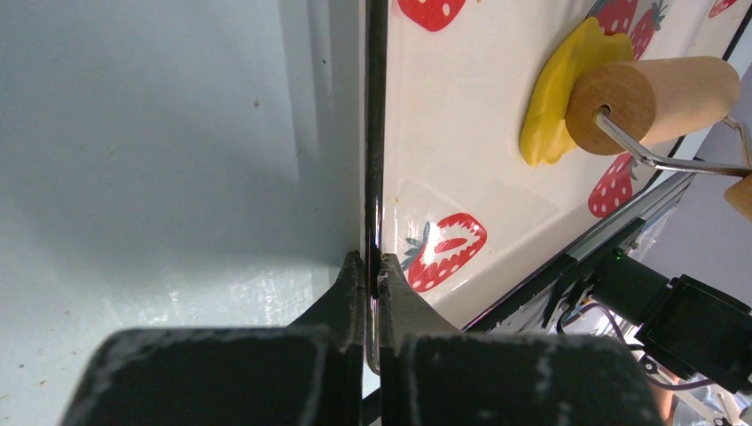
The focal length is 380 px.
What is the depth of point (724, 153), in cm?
55.7
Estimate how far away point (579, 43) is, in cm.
16.6
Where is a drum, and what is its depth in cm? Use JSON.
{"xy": [652, 102], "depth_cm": 15.4}
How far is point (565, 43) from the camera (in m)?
0.162
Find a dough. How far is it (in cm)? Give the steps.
Location: (550, 98)
Opposite edges: (525, 161), (605, 34)
Apparent size = √((605 - 525)² + (161 - 34)²) = 150 px
True size ≈ 6.8 cm
Distance from the camera = focal length × true size / apparent size = 380 × 6.8 / 150 = 17.2 cm
